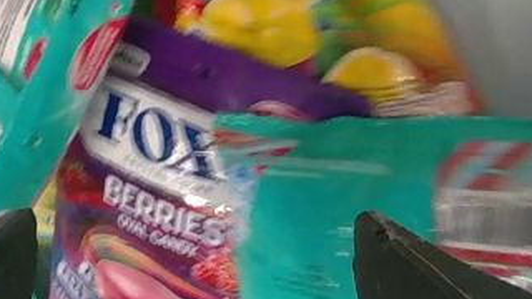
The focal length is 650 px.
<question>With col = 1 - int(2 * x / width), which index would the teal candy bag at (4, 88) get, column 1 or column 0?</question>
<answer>column 1</answer>
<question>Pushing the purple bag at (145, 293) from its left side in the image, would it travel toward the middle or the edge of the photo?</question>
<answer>the middle</answer>
